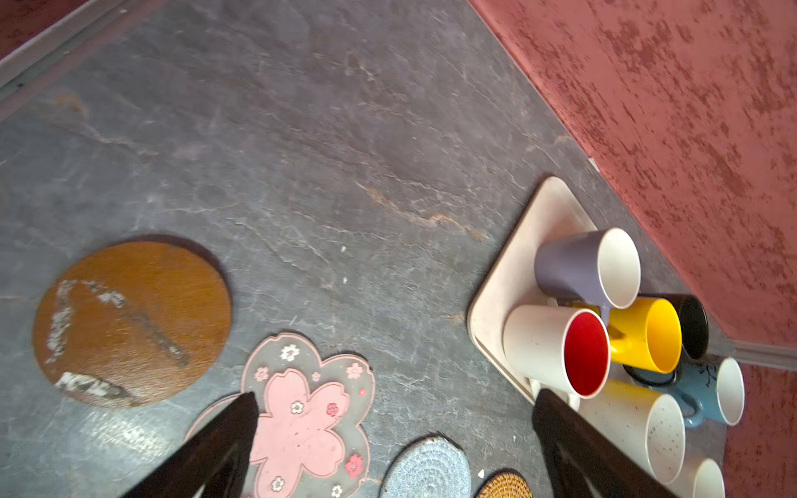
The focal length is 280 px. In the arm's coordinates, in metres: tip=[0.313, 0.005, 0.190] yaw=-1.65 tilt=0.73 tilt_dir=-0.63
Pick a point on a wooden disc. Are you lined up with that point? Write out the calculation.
Wooden disc: at (134, 317)
Going straight down, the gripper lands at: (307, 331)
Offset right in the picture ≈ -0.122 m
Offset up in the picture ≈ 0.018 m
Picture right, in the arm's axes = (cos(yaw), sin(yaw)) = (cos(-1.65), sin(-1.65)) = (-0.079, -0.997)
Picture up, in the arm's axes = (-sin(yaw), cos(yaw)) = (0.997, -0.079)
Move = offset right × picture right + offset up × picture up = -0.122 × (-0.079, -0.997) + 0.018 × (0.997, -0.079) = (0.028, 0.120) m
New position = tip + move = (0.313, 0.005) + (0.028, 0.120) = (0.341, 0.125) m
Length of the move = √(0.028² + 0.120²) = 0.123 m
Lined up (within 0.02 m)? 0.123 ≥ 0.02, so no
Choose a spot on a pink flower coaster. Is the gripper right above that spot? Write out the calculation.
Pink flower coaster: at (311, 450)
Going straight down, the gripper lands at: (307, 331)
Offset right in the picture ≈ 0.008 m
Offset up in the picture ≈ -0.097 m
Picture right, in the arm's axes = (cos(yaw), sin(yaw)) = (cos(-1.65), sin(-1.65)) = (-0.079, -0.997)
Picture up, in the arm's axes = (-sin(yaw), cos(yaw)) = (0.997, -0.079)
Move = offset right × picture right + offset up × picture up = 0.008 × (-0.079, -0.997) + (-0.097) × (0.997, -0.079) = (-0.097, 0.000) m
New position = tip + move = (0.313, 0.005) + (-0.097, 0.000) = (0.216, 0.005) m
Length of the move = √((-0.097)² + 0.000²) = 0.097 m
Lined up (within 0.02 m)? 0.097 ≥ 0.02, so no
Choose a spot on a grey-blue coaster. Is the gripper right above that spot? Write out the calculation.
Grey-blue coaster: at (430, 472)
Going straight down, the gripper lands at: (307, 331)
Offset right in the picture ≈ 0.129 m
Offset up in the picture ≈ -0.141 m
Picture right, in the arm's axes = (cos(yaw), sin(yaw)) = (cos(-1.65), sin(-1.65)) = (-0.079, -0.997)
Picture up, in the arm's axes = (-sin(yaw), cos(yaw)) = (0.997, -0.079)
Move = offset right × picture right + offset up × picture up = 0.129 × (-0.079, -0.997) + (-0.141) × (0.997, -0.079) = (-0.151, -0.117) m
New position = tip + move = (0.313, 0.005) + (-0.151, -0.117) = (0.162, -0.112) m
Length of the move = √((-0.151)² + (-0.117)²) = 0.191 m
Lined up (within 0.02 m)? 0.191 ≥ 0.02, so no
